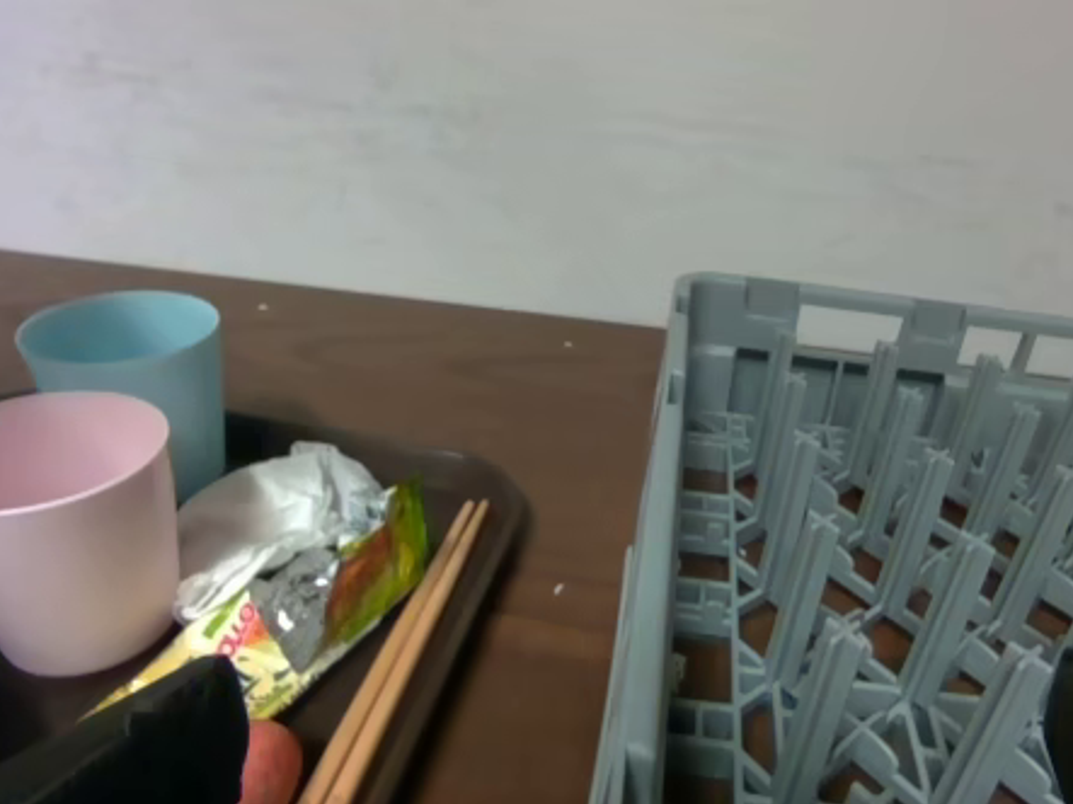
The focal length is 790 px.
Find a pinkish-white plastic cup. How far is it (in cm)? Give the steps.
Pixel: (35, 483)
Opposite edges: (24, 397), (49, 675)
Size in the image = √((49 - 24)² + (675 - 397)²) = 279 px
True size ≈ 10.0 cm
Depth = focal length × true size / size in the image = 790 × 10.0 / 279 = 28.3 cm
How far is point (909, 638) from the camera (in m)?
0.338
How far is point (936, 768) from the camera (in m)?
0.272
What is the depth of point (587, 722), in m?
0.291
